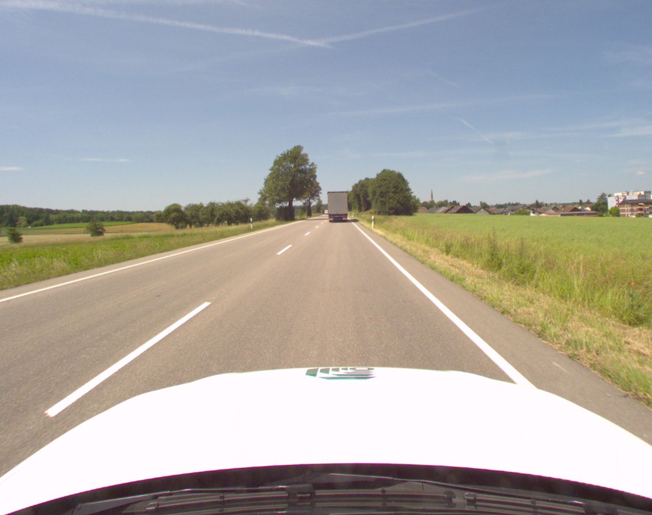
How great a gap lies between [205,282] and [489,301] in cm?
591

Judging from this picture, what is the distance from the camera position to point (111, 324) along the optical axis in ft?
20.1

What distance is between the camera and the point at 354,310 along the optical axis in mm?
6507

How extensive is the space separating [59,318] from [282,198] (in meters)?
67.5

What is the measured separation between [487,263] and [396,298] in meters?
6.00

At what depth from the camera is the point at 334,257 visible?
45.7 ft

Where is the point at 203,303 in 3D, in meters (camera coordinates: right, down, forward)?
(-2.04, 0.74, 7.21)

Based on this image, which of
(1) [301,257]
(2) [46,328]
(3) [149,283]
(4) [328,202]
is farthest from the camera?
(4) [328,202]

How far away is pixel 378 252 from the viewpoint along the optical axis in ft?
51.2

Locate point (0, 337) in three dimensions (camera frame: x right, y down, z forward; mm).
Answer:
(-4138, 984, 5595)

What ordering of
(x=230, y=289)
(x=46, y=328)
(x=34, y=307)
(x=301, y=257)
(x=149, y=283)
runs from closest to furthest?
(x=46, y=328) → (x=34, y=307) → (x=230, y=289) → (x=149, y=283) → (x=301, y=257)

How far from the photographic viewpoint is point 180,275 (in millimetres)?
10392

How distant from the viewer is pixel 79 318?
6.42 m

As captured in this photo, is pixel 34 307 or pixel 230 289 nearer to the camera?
pixel 34 307

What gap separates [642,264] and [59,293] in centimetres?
1227

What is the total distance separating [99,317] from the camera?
21.1 ft

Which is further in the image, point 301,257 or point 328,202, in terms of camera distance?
point 328,202

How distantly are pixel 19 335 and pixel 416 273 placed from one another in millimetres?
7681

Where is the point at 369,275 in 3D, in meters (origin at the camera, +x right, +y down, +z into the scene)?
(1.04, 0.38, 10.06)

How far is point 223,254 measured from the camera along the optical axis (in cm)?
1566

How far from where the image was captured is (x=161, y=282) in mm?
9577

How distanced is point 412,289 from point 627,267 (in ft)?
16.5

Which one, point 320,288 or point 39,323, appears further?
point 320,288
